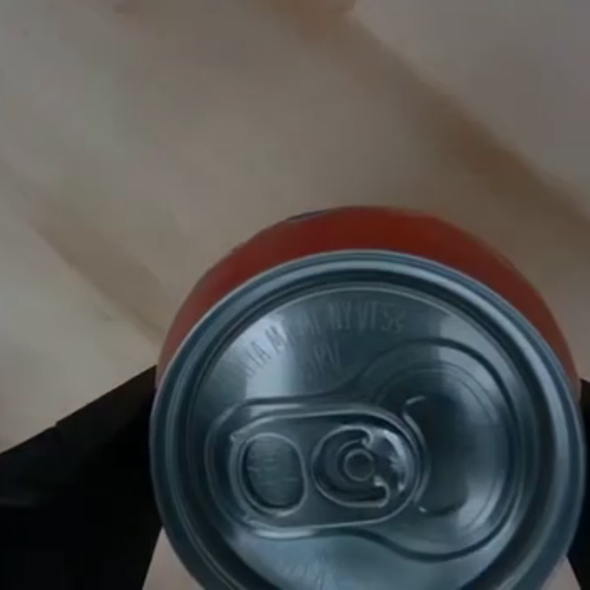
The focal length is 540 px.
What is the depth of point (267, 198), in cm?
19.2
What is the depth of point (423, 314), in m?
0.071
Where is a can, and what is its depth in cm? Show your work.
Position in the image: (369, 436)
Edges: (156, 398), (574, 398)
Span in the image = 574 - 156 = 418 px
True span ≈ 5.6 cm
Distance from the camera = focal length * true span / span in the image = 540 * 5.6 / 418 = 7.2 cm
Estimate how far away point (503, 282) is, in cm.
7.3
